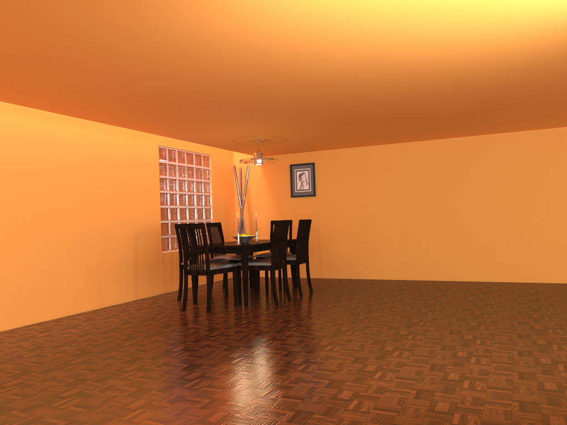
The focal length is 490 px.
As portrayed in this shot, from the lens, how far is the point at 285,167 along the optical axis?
22.4ft

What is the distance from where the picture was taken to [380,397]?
2.18m

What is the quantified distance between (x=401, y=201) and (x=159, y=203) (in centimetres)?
295

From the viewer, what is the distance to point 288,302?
4.77 meters

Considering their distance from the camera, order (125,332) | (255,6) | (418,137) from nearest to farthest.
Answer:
(255,6) < (125,332) < (418,137)

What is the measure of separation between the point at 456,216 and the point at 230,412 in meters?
4.51

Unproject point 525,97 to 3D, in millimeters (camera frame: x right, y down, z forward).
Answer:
(1928, -919, 3908)

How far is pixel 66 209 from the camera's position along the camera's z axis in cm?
448

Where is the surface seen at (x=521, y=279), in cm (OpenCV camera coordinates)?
(270, 76, 557)

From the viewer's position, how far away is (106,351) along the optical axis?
3.15 m

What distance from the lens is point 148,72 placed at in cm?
294

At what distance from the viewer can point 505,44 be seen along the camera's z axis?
2.67 metres

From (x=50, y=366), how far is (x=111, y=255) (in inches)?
86.4

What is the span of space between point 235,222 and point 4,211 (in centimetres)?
357

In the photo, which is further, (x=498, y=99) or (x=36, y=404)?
(x=498, y=99)

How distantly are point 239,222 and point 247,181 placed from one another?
0.58 metres

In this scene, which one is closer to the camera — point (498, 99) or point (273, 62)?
point (273, 62)

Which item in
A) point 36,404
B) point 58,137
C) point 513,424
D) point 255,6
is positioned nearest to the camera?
point 513,424

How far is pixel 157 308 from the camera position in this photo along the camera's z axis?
4680mm

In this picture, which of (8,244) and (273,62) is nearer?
(273,62)

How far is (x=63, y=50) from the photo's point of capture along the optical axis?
99.6 inches

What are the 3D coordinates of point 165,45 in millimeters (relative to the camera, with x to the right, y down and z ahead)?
(-601, -853, 2509)

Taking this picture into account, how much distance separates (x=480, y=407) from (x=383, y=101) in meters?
2.51
